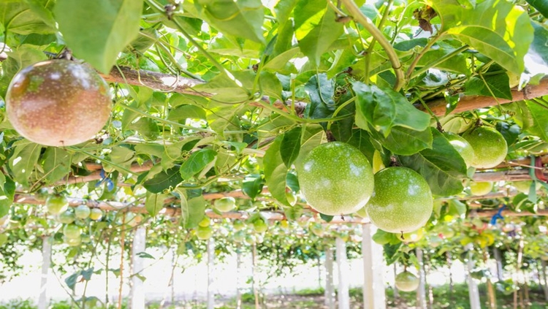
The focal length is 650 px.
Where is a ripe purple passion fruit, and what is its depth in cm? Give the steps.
Location: (58, 103)
Edge pixels: (6, 102), (110, 103)
Span in the image = √((110 - 6)² + (103 - 102)²) = 104 px
Physical span ≈ 6.8 cm
Depth = focal length · physical span / span in the image = 650 · 6.8 / 104 = 42.5 cm
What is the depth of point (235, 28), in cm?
42.1
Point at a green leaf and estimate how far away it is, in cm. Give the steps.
Location: (386, 110)
Edge pixels: (356, 99), (428, 125)
Span in the image = √((428 - 356)² + (125 - 99)²) = 77 px
Physical span ≈ 5.7 cm
Depth = focal length · physical span / span in the image = 650 · 5.7 / 77 = 48.1 cm
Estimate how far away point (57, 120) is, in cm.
41.4
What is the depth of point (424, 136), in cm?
54.5
